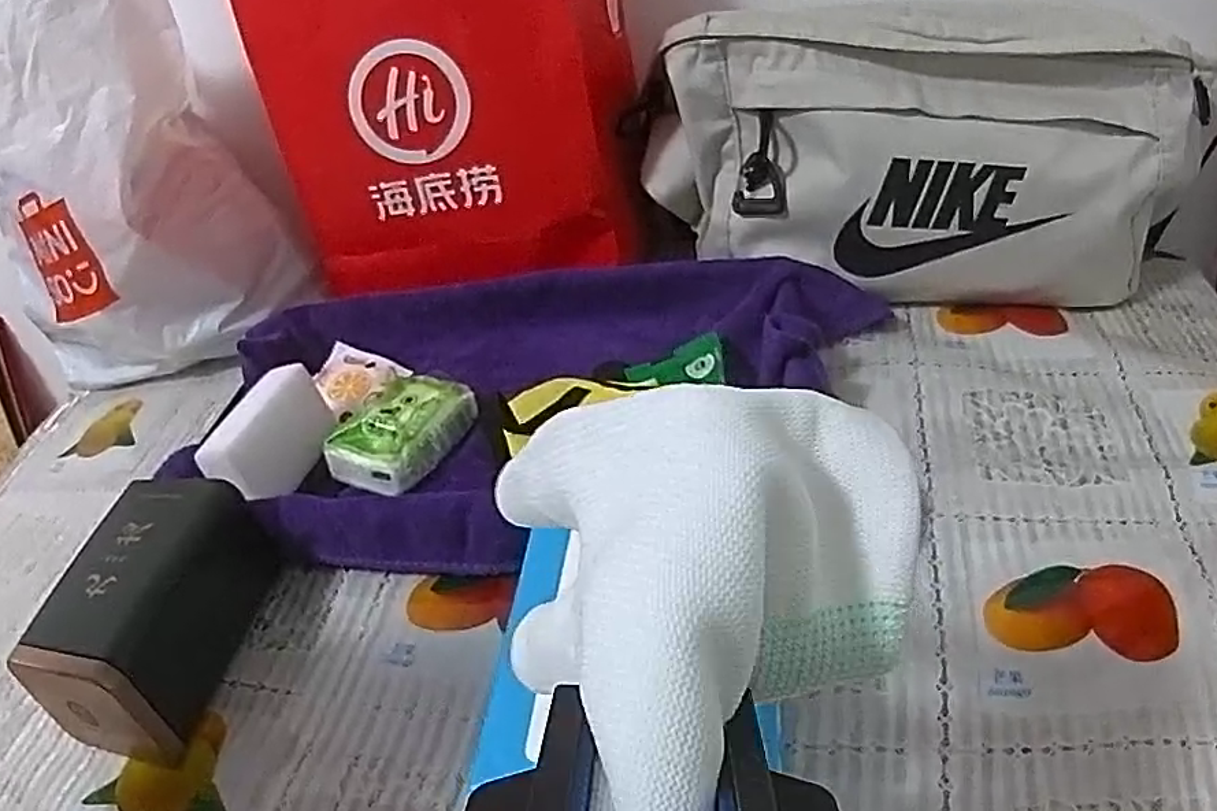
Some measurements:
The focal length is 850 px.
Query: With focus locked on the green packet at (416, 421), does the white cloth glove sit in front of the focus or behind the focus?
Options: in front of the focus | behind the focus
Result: in front of the focus
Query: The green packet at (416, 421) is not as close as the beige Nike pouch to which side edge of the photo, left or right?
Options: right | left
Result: right
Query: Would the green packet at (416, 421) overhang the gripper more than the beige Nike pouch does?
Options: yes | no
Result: no
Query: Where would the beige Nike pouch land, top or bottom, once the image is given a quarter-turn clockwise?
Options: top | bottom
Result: bottom
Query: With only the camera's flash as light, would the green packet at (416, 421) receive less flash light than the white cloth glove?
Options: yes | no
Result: yes
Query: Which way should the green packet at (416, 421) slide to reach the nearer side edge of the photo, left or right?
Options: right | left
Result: left
